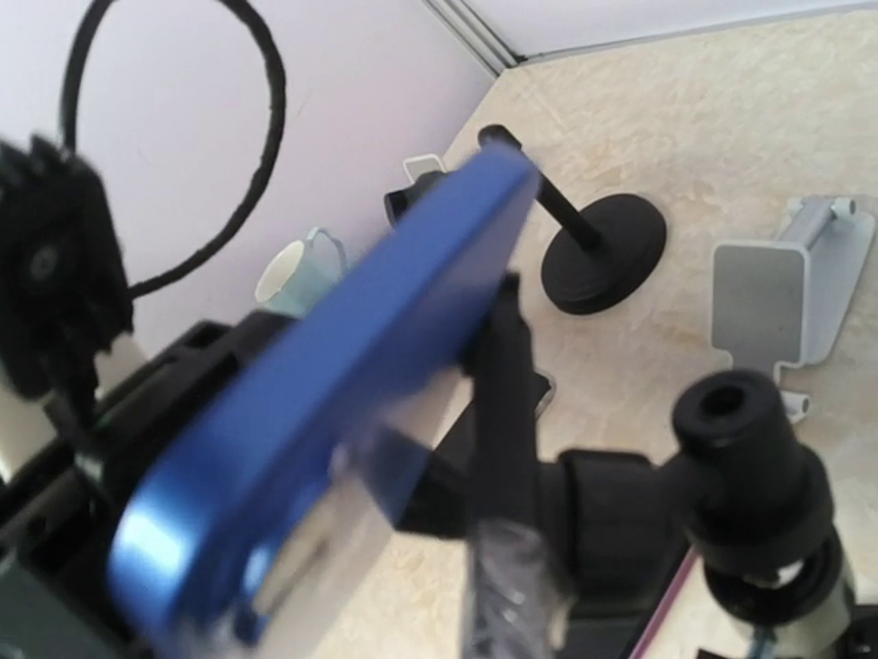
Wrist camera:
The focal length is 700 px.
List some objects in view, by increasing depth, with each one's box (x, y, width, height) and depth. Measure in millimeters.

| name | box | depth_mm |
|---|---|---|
| silver phone stand | [711, 196, 164, 225] | 356 |
| black round-base stand | [541, 195, 126, 119] | 545 |
| light blue mug | [255, 228, 93, 89] | 723 |

